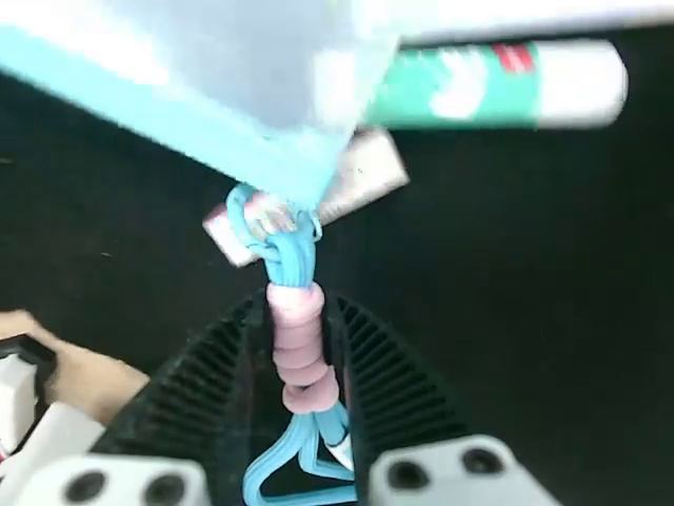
In this image, the depth of the spot at (484, 188) is roughly 158 mm.
Between the spot at (653, 479) and the spot at (223, 425), the one closer to the camera is the spot at (223, 425).
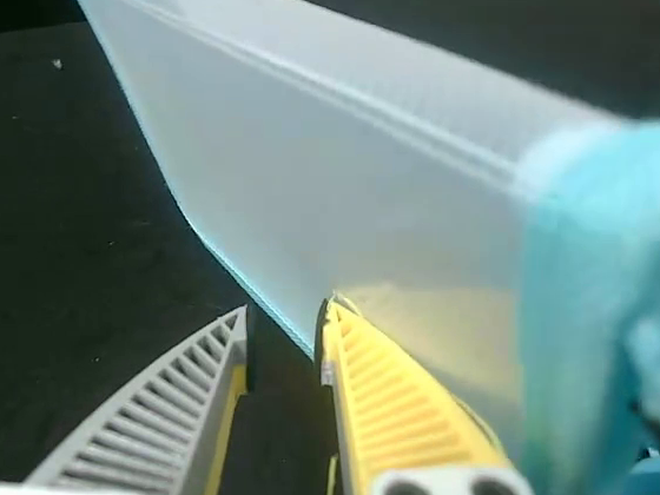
In this image, the depth of the spot at (633, 94) is roughly 366 mm.
Between the spot at (342, 395) and the spot at (134, 304), the one closer to the camera is the spot at (342, 395).
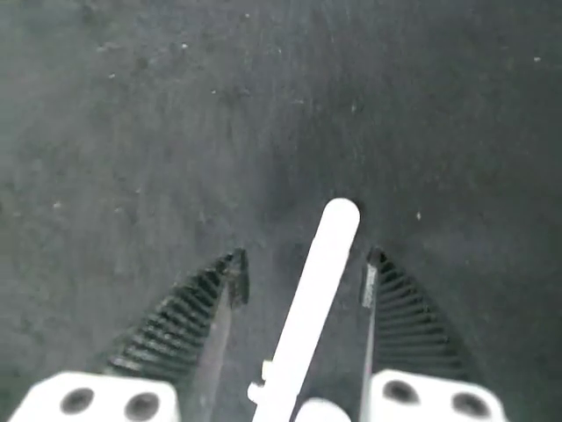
In this image, the depth of the spot at (260, 185) is roughly 129 mm.
